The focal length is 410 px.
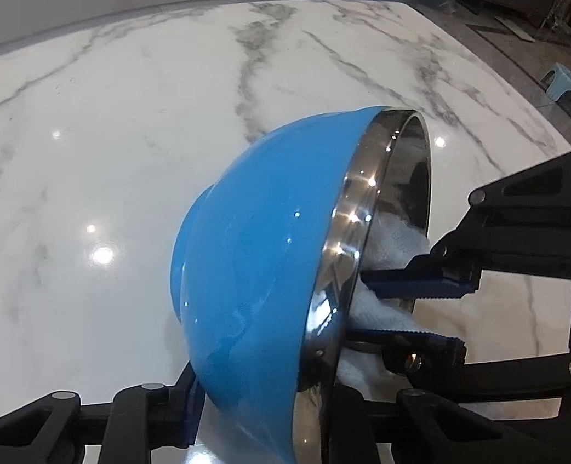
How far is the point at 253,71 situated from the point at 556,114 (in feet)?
5.751

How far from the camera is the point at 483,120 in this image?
1.191 ft

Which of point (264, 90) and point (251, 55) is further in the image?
point (251, 55)

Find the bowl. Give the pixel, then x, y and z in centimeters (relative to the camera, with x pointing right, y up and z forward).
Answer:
(260, 280), at (-0.5, -1.0, 8.8)

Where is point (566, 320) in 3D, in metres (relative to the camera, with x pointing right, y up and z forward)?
(0.205, -0.056, 0.240)

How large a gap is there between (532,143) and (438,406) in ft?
1.294

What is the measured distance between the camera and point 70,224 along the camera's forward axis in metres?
0.192

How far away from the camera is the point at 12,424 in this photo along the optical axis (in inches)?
2.62

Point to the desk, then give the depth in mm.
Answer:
[13,171], 204 mm

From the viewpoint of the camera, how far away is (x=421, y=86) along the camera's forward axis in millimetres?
364

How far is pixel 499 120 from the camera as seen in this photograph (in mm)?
375

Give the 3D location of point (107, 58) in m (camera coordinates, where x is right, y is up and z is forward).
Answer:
(-0.137, 0.142, 0.285)

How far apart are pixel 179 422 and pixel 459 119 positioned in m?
0.354

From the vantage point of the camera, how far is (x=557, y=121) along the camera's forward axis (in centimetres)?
143.1

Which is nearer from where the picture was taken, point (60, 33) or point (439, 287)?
point (439, 287)

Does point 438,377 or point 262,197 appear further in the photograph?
point 438,377

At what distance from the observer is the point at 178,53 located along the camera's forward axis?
305mm

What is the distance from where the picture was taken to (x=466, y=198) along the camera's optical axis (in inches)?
11.03

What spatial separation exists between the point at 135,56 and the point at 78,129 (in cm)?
9.7
